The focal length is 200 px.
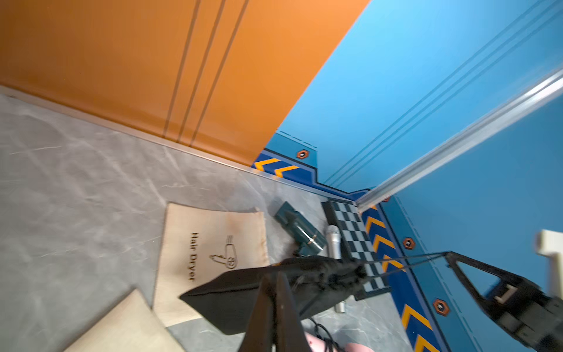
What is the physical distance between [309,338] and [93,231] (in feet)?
1.52

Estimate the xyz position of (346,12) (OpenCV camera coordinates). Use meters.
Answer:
(0.140, -0.296, 0.387)

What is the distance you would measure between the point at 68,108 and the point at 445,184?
1120 millimetres

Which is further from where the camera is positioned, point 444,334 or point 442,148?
point 442,148

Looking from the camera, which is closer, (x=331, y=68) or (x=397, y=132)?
(x=331, y=68)

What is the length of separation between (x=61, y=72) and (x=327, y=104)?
1.970 ft

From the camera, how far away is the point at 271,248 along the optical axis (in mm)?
528

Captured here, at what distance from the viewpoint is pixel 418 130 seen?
656 mm

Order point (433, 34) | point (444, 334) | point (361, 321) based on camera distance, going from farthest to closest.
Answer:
point (444, 334) > point (361, 321) > point (433, 34)

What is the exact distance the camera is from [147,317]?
314mm

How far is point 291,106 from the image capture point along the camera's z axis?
0.53 metres

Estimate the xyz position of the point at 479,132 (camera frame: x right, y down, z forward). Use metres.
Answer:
(0.667, -0.123, 0.644)

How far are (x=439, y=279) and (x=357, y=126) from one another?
1.819ft

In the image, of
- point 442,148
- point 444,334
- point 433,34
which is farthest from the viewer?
point 442,148

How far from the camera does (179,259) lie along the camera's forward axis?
39.3 centimetres

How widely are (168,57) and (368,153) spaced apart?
657 millimetres

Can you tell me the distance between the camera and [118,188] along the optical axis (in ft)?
1.33

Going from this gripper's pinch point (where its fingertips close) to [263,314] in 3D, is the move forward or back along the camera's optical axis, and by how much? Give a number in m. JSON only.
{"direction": "back", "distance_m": 0.026}

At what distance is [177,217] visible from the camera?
1.413 ft

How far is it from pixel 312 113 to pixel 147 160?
43.8 cm

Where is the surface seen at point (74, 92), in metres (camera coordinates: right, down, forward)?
(-0.445, -0.168, 0.437)

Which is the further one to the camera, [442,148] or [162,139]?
[442,148]

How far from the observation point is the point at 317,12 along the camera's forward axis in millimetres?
383

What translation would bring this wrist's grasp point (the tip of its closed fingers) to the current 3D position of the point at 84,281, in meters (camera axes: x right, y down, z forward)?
(-0.298, 0.109, 0.212)

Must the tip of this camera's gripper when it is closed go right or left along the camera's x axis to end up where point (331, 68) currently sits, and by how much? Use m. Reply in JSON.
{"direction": "right", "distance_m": 0.133}

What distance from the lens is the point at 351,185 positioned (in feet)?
2.83

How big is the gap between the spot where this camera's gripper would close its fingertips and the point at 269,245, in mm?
455
